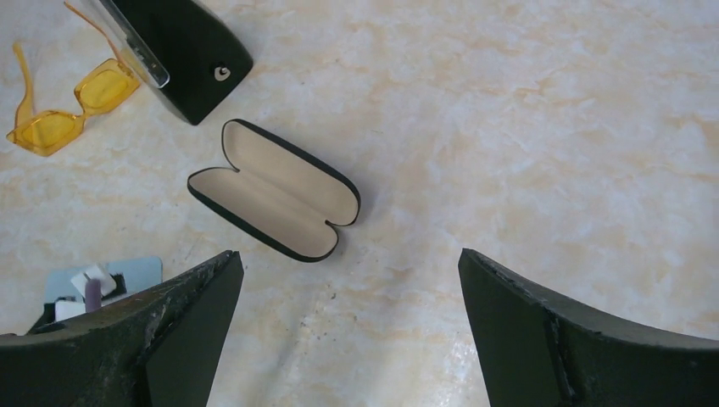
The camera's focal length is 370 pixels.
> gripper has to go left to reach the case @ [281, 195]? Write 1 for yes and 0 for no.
1
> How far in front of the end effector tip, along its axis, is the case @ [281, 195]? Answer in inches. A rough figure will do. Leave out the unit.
7
